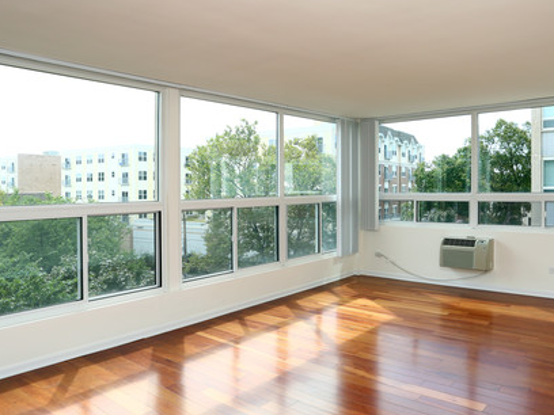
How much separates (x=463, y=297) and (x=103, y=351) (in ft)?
13.1

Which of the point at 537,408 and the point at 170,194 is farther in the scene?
the point at 170,194

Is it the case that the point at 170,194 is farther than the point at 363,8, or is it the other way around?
the point at 170,194

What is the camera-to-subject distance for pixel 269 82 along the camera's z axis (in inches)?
176

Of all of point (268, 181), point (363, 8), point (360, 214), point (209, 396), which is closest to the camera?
point (363, 8)

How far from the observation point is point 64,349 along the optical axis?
13.1 feet

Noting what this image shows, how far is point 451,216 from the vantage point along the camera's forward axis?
20.6 ft

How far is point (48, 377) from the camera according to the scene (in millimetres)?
3633

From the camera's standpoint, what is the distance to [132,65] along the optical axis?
3.96m

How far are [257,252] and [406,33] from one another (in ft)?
11.2

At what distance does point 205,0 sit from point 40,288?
2708 mm

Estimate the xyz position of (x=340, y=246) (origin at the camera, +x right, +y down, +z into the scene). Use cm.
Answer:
(94, 56, 680)

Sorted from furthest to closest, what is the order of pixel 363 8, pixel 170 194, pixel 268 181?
pixel 268 181 > pixel 170 194 > pixel 363 8

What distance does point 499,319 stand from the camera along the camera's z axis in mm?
4627

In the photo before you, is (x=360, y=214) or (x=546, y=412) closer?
(x=546, y=412)

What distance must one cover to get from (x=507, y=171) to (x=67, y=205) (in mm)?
4947

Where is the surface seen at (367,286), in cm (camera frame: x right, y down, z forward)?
(124, 107, 627)

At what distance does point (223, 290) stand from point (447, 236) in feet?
10.1

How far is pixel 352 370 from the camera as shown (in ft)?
11.5

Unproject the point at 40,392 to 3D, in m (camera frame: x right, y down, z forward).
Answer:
(-1.57, 1.24, 3.38)

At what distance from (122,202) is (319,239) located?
2989mm

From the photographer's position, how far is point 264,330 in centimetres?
455

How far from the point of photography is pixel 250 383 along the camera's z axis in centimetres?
338
